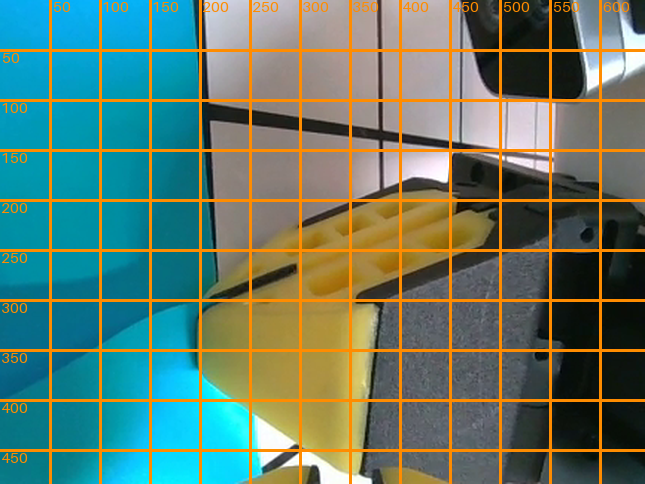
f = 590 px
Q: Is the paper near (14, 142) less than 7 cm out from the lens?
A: No.
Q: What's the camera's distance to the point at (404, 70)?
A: 24.8 cm.
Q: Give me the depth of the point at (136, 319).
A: 12.7 cm.
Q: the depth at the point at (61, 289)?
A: 11.1 cm.
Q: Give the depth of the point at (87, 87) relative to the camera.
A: 11.6 cm.
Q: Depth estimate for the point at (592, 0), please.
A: 11.4 cm.
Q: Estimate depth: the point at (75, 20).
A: 11.3 cm.
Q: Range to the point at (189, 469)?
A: 13.8 cm.
